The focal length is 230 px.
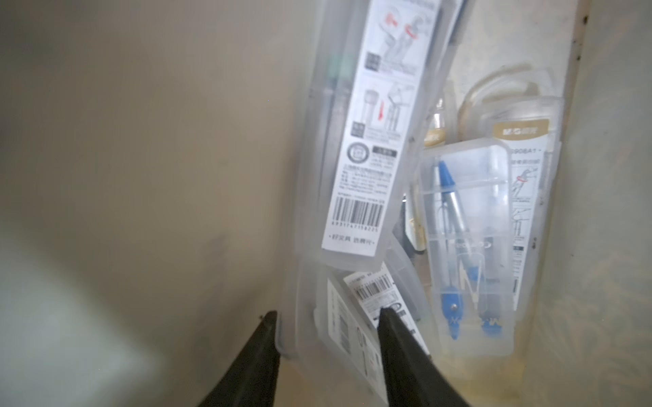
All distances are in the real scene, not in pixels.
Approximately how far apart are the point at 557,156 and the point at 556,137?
0.034 feet

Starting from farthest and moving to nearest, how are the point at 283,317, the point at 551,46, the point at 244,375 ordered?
the point at 551,46, the point at 283,317, the point at 244,375

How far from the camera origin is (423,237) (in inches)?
5.15

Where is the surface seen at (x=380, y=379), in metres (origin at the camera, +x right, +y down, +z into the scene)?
(0.024, 0.075, 0.103)

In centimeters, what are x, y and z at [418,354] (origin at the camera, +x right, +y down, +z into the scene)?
(2.7, 4.2, 6.7)

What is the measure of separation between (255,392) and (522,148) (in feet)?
0.52

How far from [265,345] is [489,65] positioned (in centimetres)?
16.8

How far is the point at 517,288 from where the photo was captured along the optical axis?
5.55 inches

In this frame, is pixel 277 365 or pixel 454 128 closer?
pixel 277 365

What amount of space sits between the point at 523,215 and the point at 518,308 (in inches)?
2.28

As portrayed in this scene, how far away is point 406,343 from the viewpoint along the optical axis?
0.237ft

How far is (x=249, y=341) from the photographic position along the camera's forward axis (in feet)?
0.24

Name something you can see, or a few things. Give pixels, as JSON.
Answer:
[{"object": "smaller labelled case", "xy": [337, 338]}]

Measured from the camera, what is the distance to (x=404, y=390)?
0.198ft

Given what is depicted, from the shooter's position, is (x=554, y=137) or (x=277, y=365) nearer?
(x=277, y=365)

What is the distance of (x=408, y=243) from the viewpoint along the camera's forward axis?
135 millimetres

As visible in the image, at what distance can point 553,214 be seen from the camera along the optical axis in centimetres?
13.4

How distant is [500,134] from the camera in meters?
0.12
